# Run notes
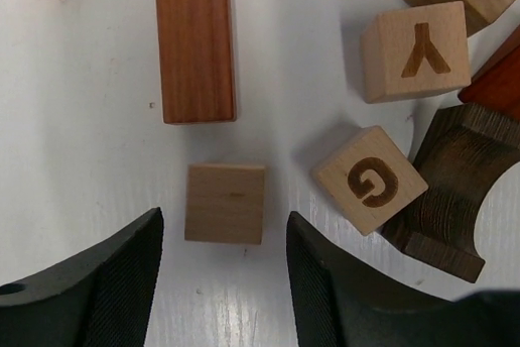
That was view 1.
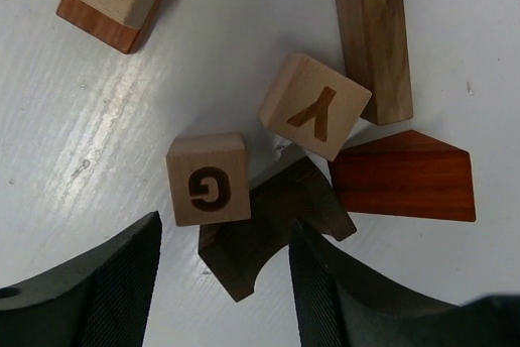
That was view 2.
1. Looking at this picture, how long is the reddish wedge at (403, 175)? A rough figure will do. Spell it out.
fifty-eight millimetres
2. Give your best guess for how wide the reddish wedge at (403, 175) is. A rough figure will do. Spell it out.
thirty-seven millimetres
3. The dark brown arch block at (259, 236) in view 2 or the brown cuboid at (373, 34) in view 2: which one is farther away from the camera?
the dark brown arch block
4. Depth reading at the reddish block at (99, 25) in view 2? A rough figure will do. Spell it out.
one hundred forty-five millimetres
